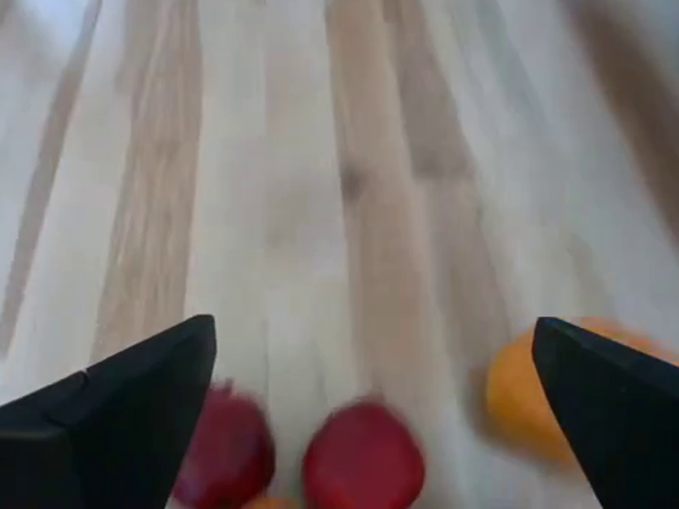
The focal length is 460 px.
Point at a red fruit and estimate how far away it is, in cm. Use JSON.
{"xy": [362, 468], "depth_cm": 16.8}
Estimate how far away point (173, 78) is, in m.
0.32
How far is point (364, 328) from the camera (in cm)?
22.9
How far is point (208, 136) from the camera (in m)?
0.29
